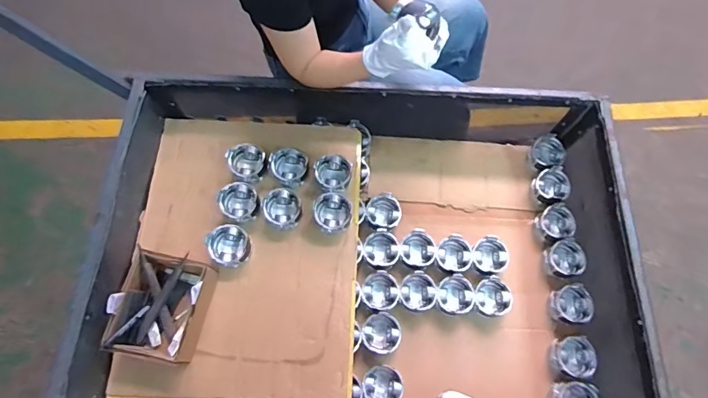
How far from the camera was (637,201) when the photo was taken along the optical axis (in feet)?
5.83

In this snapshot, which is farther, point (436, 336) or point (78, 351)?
point (436, 336)

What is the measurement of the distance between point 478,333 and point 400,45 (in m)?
0.67

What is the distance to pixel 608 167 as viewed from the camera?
96.4 cm

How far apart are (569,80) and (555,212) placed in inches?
52.15

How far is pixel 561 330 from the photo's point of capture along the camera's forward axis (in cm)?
102.4

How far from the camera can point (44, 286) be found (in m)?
1.48

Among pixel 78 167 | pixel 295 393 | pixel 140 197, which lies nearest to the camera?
pixel 295 393

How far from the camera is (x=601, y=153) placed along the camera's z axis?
98.8 cm

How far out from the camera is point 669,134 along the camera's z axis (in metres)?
1.75

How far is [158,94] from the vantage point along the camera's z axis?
100.4cm

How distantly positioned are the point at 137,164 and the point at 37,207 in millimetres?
877

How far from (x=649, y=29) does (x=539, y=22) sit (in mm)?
510

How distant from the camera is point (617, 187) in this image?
3.054 ft

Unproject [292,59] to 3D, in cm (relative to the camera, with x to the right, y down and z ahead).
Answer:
(-12.9, -29.3, 89.6)

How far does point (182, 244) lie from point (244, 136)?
312mm

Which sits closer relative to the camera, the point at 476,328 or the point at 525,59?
the point at 476,328

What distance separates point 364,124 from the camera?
3.750 ft

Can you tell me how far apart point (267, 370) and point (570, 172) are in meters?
0.89

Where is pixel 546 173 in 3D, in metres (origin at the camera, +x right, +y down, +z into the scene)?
(0.509, -0.066, 1.125)

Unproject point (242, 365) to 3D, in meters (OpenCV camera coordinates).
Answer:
(-0.233, 0.348, 0.889)

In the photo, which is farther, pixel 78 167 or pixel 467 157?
pixel 78 167

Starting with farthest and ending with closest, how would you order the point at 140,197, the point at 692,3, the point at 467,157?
the point at 692,3 → the point at 467,157 → the point at 140,197
